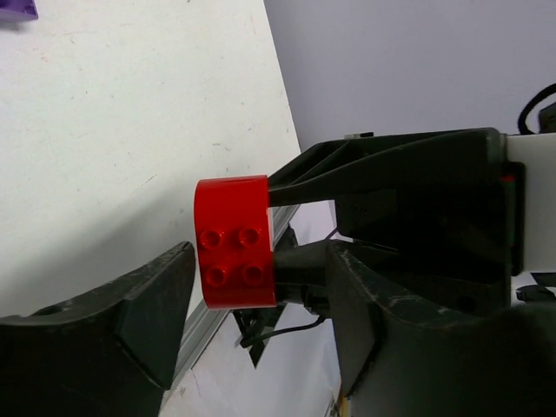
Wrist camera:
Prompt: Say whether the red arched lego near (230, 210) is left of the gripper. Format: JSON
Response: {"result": true}

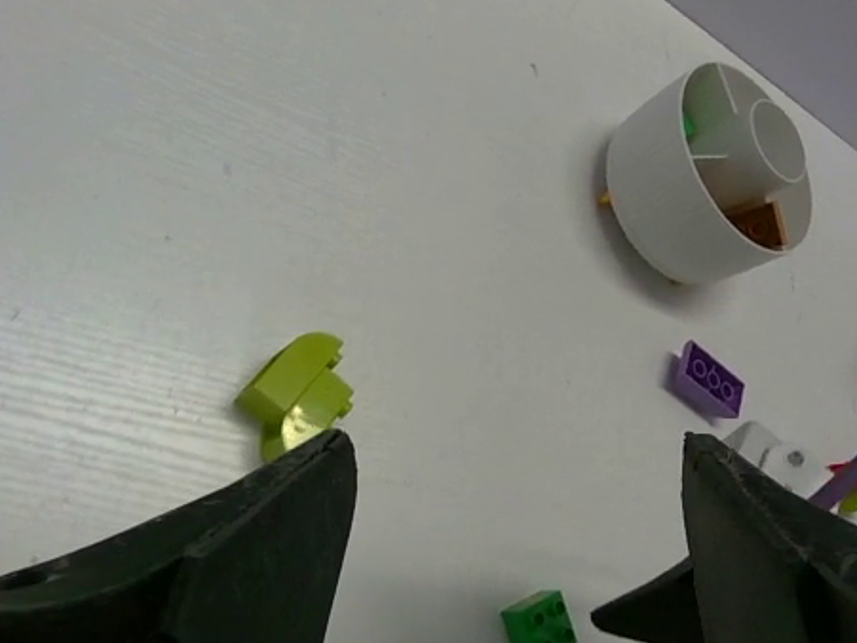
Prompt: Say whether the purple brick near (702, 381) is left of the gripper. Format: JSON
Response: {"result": false}

